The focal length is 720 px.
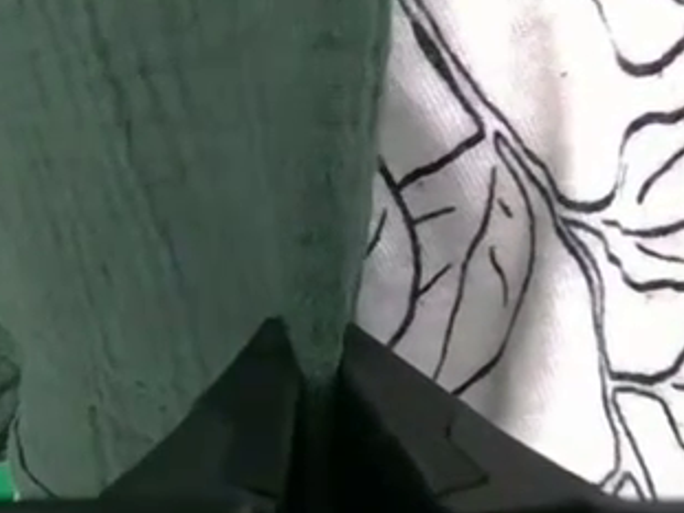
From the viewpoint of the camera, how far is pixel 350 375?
0.280 feet

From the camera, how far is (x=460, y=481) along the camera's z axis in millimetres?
63

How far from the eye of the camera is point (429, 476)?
0.210 feet

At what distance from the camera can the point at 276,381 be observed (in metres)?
0.079

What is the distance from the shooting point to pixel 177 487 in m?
0.057

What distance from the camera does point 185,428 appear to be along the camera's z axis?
0.222ft

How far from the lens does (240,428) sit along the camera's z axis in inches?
2.69

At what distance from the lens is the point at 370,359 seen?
0.088 meters

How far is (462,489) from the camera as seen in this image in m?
0.061
